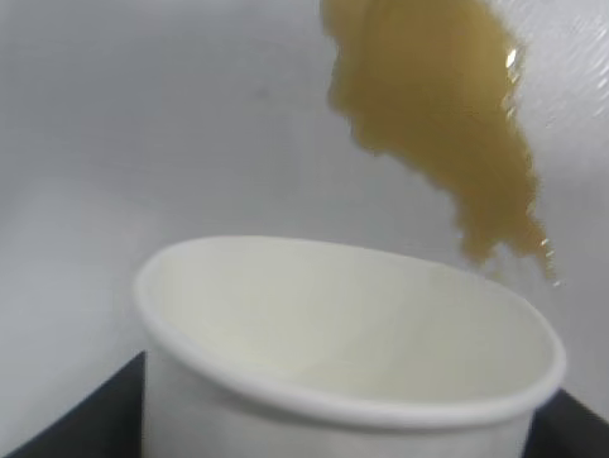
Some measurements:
Q1. What's the depth of the spot at pixel (476, 114) in this frame?
A1. 7.3 in.

Q2. The spot at pixel (575, 109) to the spot at pixel (476, 114), how far?
A2. 1.1 in.

Q3. Work out how far the spot at pixel (575, 109) is from the camera's viewpoint.
A3. 7.3 in.

Q4. How far away does the spot at pixel (66, 258) sit from the point where this was shot?
A4. 7.4 in.

Q5. How far away from the viewer does the spot at pixel (482, 91) sit?
A5. 7.4 in.

Q6. camera to the spot at pixel (145, 230) distance pls
A6. 7.4 in.

Q7. Give the 3D distance separating the spot at pixel (572, 324) and the spot at pixel (66, 258).
A7. 5.6 in.

Q8. Tell me the distance between the camera and the spot at pixel (25, 435).
A8. 7.2 in.

